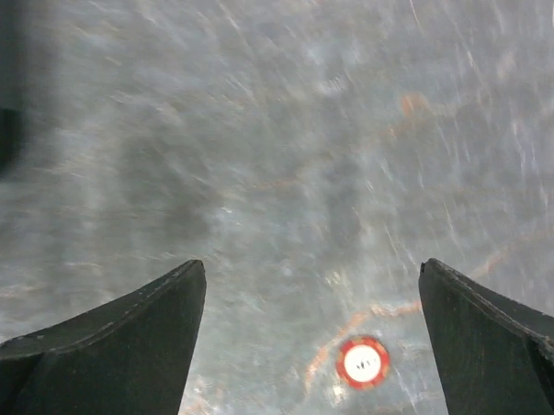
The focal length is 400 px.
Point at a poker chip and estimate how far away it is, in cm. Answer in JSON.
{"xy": [362, 360], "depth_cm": 29.5}
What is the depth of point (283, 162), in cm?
28.4
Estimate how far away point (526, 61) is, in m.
0.288
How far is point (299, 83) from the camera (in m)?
0.281
